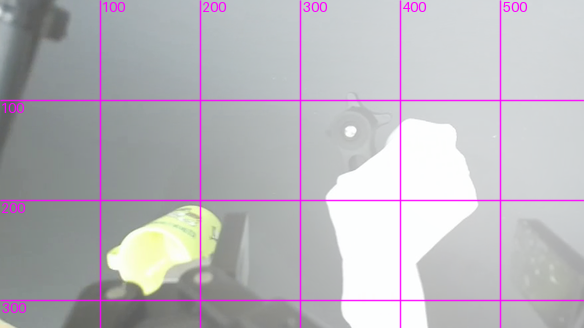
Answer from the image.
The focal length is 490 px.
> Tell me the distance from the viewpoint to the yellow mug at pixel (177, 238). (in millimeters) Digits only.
499
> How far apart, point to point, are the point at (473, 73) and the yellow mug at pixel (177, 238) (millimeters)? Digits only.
341
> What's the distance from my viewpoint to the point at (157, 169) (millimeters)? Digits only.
601
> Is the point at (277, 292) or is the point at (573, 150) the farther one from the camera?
point at (277, 292)
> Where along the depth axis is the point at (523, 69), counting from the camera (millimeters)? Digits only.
476
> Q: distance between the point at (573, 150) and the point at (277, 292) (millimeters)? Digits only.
357
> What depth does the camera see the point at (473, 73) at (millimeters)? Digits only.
488
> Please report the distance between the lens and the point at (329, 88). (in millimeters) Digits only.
528
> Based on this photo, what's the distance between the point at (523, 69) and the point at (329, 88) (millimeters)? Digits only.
191
